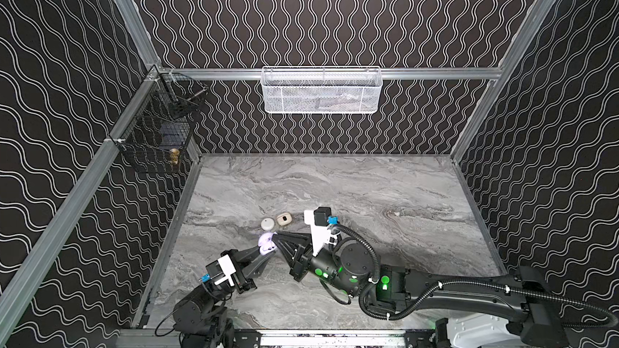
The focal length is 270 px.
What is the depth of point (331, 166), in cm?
119.7
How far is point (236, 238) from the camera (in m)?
0.97
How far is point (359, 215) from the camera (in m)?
1.04
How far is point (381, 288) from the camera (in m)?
0.50
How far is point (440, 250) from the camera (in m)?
0.95
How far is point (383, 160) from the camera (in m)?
1.22
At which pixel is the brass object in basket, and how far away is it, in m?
(174, 152), 0.834 m
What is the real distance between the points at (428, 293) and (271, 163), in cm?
87.8
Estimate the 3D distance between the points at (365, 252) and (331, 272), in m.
0.09
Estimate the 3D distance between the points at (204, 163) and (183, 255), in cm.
43.9
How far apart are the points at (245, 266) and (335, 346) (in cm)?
39.6
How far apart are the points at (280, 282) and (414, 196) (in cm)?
61.4
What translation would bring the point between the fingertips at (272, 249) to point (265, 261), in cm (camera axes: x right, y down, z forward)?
-1.6, 2.9, 0.6
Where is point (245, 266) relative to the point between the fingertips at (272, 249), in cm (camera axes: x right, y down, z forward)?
-5.3, 3.0, -2.8
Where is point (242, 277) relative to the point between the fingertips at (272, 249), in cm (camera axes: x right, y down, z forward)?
-5.9, 5.0, -3.3
